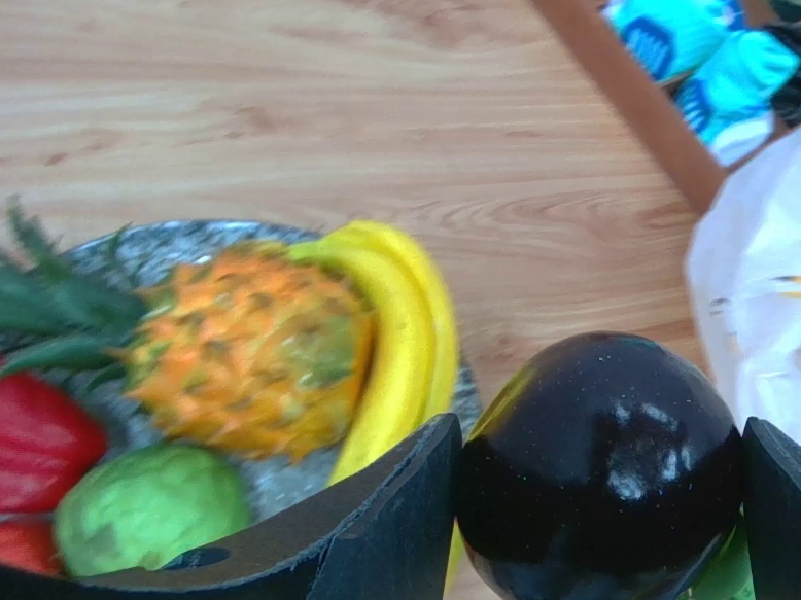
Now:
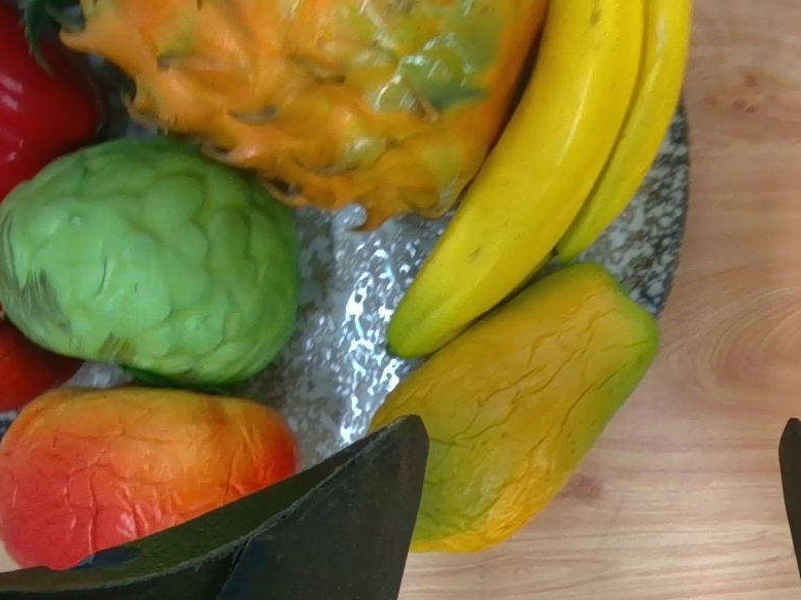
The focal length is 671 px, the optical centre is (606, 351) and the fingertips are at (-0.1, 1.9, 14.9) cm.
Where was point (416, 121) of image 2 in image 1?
[322, 390]
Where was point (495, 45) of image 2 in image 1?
[355, 348]
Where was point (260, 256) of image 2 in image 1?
[229, 493]
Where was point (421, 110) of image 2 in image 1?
[325, 384]
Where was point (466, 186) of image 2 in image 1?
[350, 423]
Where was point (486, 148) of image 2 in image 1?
[356, 401]
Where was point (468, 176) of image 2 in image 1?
[350, 417]
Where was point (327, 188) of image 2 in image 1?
[273, 439]
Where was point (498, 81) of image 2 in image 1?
[359, 365]
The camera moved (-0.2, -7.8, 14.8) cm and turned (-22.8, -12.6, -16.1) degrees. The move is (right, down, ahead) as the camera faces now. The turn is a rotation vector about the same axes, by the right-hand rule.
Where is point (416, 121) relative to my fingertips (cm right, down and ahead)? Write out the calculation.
In image 1: (322, 390)
Lens distortion: small
With the camera's turn undone = (322, 390) rotated by (22.8, 12.6, 16.1) degrees = (507, 60)
Shift in x = 507 - 416 = 91 px
Pixels from centre = 507 - 606 = -99 px
Depth = (focal length * move right - pixels from centre * move ahead) / shift = (671 * (-0.2) - (-99) * 14.8) / 91 = (-134.2 - (-1465.2)) / 91 = 1331 / 91 = 14.6 cm
Right of the camera = (x - centre x) * depth / focal length = (416 - 606) * 14.6 / 671 = -4.1 cm
Down from the camera = (y - centre y) * depth / focal length = (121 - 351) * 14.6 / 671 = -5.0 cm
From the fingertips = (right, down, depth) - fingertips = (-4.1, -5.0, 14.6) - (-0.1, 1.9, 14.9) = (-4.0, -6.9, -0.3) cm
If I closed now, would that point be between the fingertips? no
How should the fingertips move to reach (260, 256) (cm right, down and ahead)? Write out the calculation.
In image 1: (229, 493)
Lens distortion: small
With the camera's turn undone = (229, 493) rotated by (22.8, 12.6, 16.1) degrees = (412, 141)
Shift in x = 412 - 260 = 152 px
Pixels from centre = 412 - 606 = -194 px
Depth = (focal length * move right - pixels from centre * move ahead) / shift = (671 * (-0.2) - (-194) * 14.8) / 152 = (-134.2 - (-2871.2)) / 152 = 2737 / 152 = 18.0 cm
Right of the camera = (x - centre x) * depth / focal length = (260 - 606) * 18.0 / 671 = -9.3 cm
Down from the camera = (y - centre y) * depth / focal length = (256 - 351) * 18.0 / 671 = -2.5 cm
From the fingertips = (right, down, depth) - fingertips = (-9.3, -2.5, 18.0) - (-0.1, 1.9, 14.9) = (-9.2, -4.4, 3.1) cm
If I closed now, would that point be between the fingertips? no
